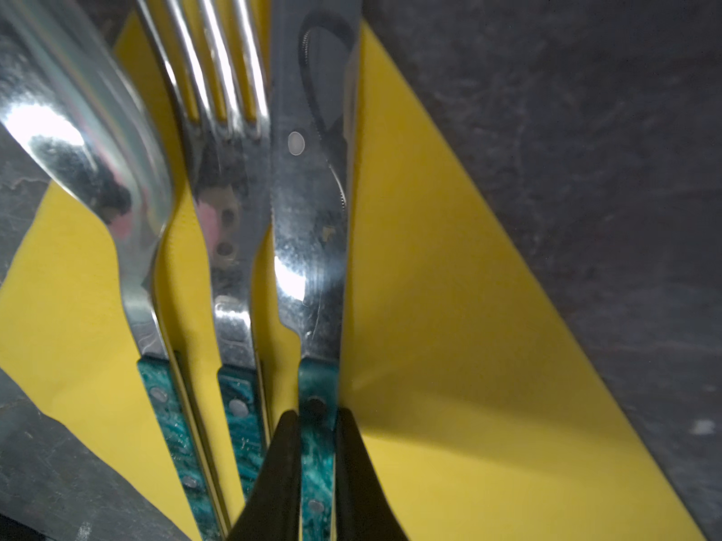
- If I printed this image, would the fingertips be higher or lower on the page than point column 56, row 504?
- higher
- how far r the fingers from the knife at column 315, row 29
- about 98 millimeters
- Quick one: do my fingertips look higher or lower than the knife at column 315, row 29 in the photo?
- lower
